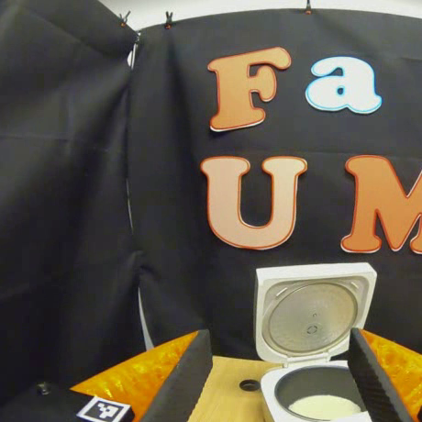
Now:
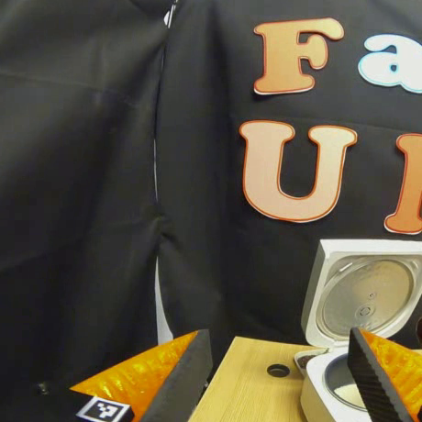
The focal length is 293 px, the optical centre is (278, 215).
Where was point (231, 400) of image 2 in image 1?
[204, 412]
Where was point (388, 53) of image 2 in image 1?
[335, 76]
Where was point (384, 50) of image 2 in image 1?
[331, 74]
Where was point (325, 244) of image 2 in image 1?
[260, 273]
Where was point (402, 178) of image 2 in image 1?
[354, 200]
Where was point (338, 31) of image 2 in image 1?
[285, 60]
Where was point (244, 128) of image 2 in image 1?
[204, 165]
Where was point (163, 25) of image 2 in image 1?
[126, 66]
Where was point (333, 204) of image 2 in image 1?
[291, 230]
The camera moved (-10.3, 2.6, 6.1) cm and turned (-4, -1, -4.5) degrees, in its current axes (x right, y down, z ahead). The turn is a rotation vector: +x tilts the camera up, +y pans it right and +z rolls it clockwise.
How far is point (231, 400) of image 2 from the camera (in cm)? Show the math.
Match in image 1: (204, 412)
Lens distortion: too large to triangulate
Estimated depth ~ 49.1 cm
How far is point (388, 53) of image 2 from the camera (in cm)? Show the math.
Match in image 1: (335, 76)
Lens distortion: too large to triangulate
Estimated depth ~ 72.4 cm
